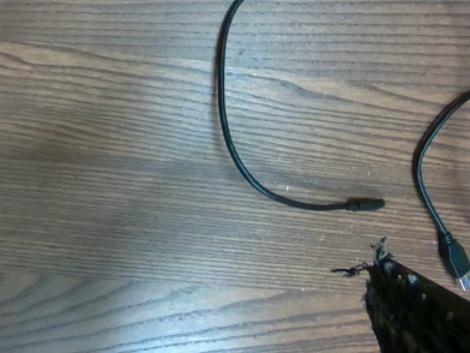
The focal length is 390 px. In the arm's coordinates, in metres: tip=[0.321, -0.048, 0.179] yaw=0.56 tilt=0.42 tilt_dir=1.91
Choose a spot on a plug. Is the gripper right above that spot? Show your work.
Plug: at (452, 252)
Going straight down, the gripper lands at: (156, 172)
Gap right in the picture ~ 0.232 m
Gap up in the picture ~ -0.064 m
Picture right, in the arm's axes = (cos(yaw), sin(yaw)) = (cos(0.56), sin(0.56)) = (0.847, 0.531)
Picture up, in the arm's axes = (-sin(yaw), cos(yaw)) = (-0.531, 0.847)
Move = gap right * picture right + gap up * picture up = 0.232 * (0.847, 0.531) + (-0.064) * (-0.531, 0.847) = (0.230, 0.069) m
Target = tip + move = (0.321, -0.048) + (0.230, 0.069) = (0.551, 0.021) m
Distance to move = sqrt(0.230**2 + 0.069**2) = 0.240 m
Lined up (within 0.02 m)? 0.240 >= 0.02, so no
